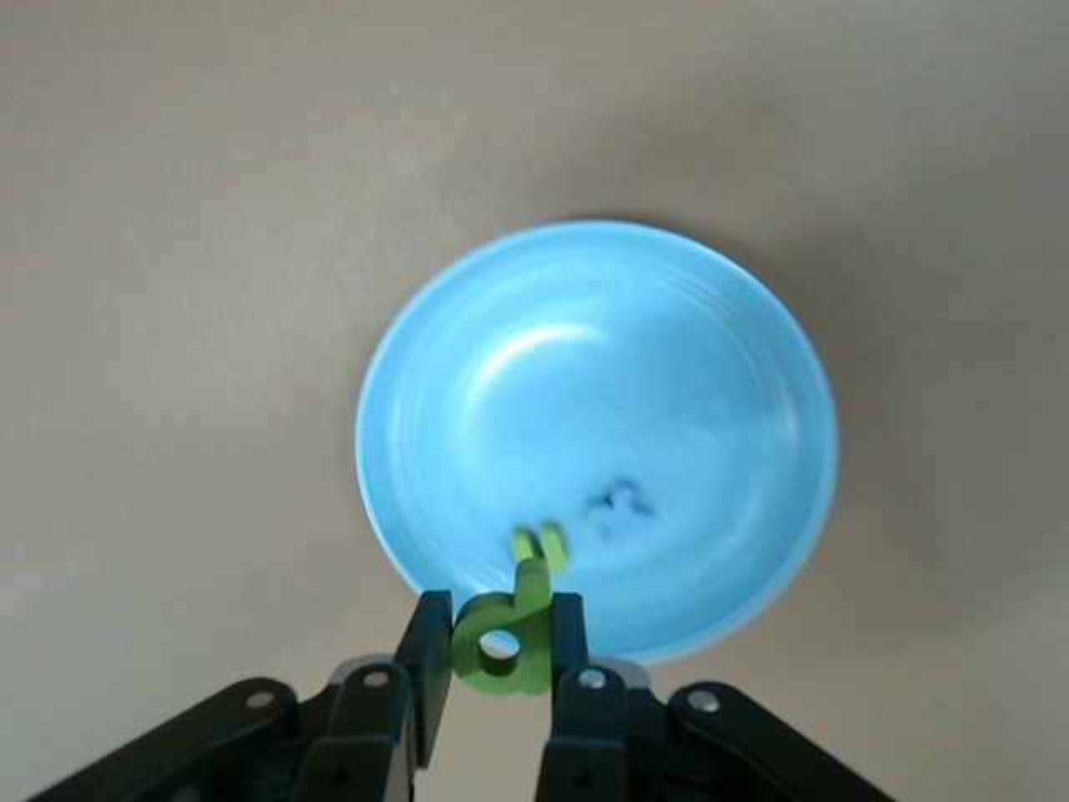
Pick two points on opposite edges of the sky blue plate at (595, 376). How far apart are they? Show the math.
Actual size ~ 19.6 cm
Edge pixels: (376, 354), (826, 510)
Size in pixels = sqrt((826 - 376)**2 + (510 - 354)**2) = 476 px
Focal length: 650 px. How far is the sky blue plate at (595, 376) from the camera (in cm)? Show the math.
Distance from the camera = focal length * actual size / size in pixels = 650 * 19.6 / 476 = 26.8 cm
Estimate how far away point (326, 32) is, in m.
0.250
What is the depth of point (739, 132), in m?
0.251
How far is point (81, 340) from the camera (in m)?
0.296
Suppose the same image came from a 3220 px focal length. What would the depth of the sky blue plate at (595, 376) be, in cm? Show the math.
Distance from the camera = focal length * actual size / size in pixels = 3220 * 19.6 / 476 = 132.6 cm
